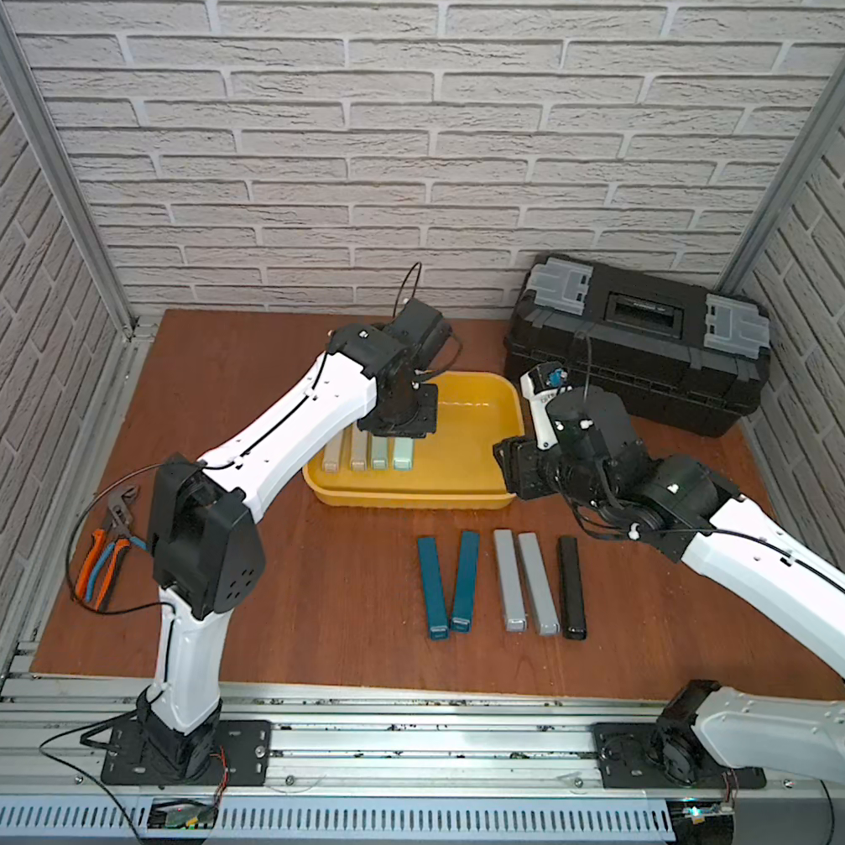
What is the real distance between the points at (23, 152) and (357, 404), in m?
0.719
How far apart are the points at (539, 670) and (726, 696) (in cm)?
24.5
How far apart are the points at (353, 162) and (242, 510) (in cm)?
70.5
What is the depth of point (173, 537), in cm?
52.5
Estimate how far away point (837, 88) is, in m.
0.878
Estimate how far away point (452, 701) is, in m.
0.823
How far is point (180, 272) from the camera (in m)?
1.183
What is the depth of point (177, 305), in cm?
124.3
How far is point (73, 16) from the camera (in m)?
0.832
